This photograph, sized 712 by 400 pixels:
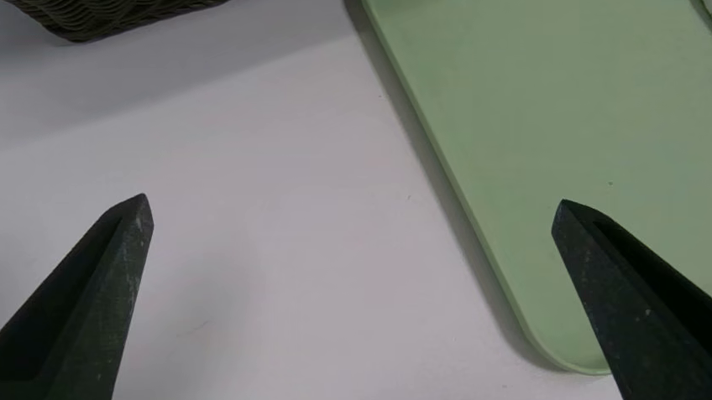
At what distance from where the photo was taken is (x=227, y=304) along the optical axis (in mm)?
260

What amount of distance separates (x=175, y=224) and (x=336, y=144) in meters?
0.10

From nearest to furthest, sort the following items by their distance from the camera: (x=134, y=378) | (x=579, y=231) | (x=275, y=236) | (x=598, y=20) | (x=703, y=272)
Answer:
1. (x=579, y=231)
2. (x=134, y=378)
3. (x=275, y=236)
4. (x=703, y=272)
5. (x=598, y=20)

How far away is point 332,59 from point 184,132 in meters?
0.09

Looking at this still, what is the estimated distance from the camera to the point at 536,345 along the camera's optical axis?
26.8cm

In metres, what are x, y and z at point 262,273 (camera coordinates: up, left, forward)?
(-0.037, 0.047, 0.268)

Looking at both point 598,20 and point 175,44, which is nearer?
point 175,44

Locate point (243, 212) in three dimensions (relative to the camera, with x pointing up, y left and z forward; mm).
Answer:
(-7, 58, 278)

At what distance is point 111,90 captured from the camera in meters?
0.29

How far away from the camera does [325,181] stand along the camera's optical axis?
0.29 meters

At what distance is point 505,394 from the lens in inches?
10.40

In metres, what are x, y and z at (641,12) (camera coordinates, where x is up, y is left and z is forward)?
(0.115, -0.175, 0.355)

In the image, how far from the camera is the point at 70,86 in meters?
0.29

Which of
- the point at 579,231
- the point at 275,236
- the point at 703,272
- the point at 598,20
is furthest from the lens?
the point at 598,20

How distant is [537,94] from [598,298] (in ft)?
0.78

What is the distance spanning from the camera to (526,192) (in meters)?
0.30

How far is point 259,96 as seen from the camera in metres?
0.30

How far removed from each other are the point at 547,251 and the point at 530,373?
6.4 centimetres

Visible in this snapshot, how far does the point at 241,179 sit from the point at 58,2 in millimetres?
118

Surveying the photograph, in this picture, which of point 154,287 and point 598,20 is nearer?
point 154,287

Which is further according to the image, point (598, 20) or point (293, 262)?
point (598, 20)

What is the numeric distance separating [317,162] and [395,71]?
7.2 cm

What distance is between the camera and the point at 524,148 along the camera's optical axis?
12.24 inches
